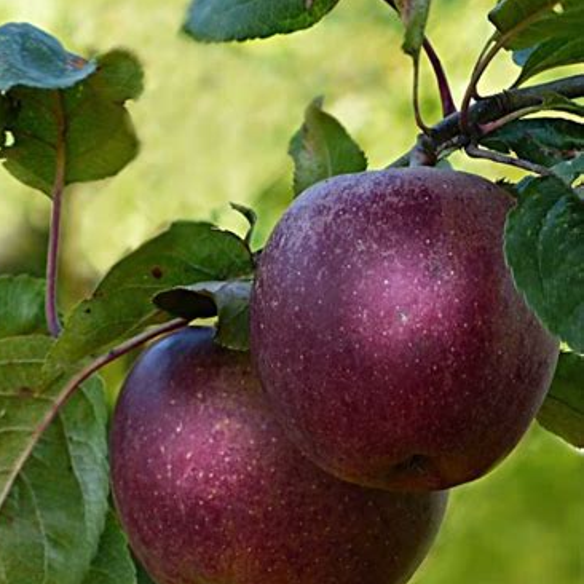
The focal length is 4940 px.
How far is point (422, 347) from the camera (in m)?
1.000
